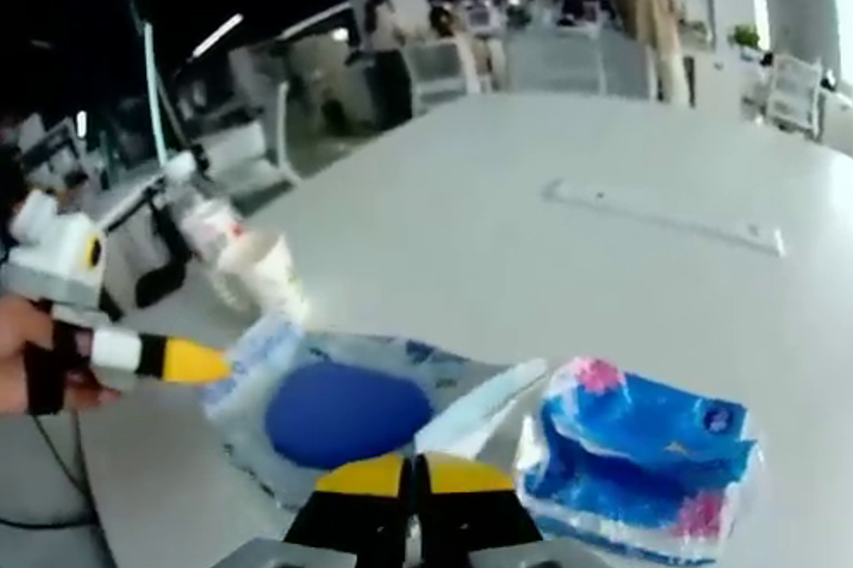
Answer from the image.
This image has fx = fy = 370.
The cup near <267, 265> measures 0.048 metres across.
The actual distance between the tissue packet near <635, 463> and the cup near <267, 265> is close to 0.286 metres.
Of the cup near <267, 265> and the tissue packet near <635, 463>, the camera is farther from the cup.
